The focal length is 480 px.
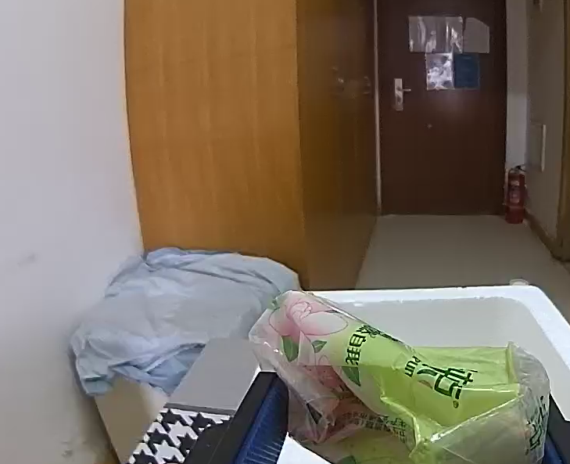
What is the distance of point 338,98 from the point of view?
205.4cm

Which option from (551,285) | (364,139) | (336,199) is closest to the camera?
(336,199)

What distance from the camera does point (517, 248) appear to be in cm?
290.2

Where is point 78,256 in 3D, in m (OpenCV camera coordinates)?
(-0.603, 0.062, 1.304)

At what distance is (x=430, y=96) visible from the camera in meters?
3.605

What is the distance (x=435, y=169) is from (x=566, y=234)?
1379mm

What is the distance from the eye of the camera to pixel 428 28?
3.459 metres

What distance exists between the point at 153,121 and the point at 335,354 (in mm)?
1530

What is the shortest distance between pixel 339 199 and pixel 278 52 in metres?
0.916

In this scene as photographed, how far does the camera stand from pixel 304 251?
150.8 centimetres

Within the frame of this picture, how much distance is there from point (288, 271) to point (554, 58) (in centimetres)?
233.9

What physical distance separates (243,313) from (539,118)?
283.0 cm

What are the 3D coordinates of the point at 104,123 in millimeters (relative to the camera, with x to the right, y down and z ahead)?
(-575, -333, 1405)

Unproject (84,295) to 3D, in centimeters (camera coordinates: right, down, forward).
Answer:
(-59.8, 17.4, 132.2)

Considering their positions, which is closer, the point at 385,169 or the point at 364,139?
the point at 364,139

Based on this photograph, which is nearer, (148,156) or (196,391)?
(196,391)

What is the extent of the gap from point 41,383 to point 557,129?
2.963m

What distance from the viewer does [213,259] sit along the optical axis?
1.513m

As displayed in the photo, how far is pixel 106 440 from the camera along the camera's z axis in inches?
52.72

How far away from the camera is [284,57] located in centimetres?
134.9

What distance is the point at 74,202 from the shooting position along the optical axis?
4.229 feet

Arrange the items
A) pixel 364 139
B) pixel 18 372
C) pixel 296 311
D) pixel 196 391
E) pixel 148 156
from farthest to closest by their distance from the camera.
pixel 364 139 → pixel 148 156 → pixel 18 372 → pixel 196 391 → pixel 296 311
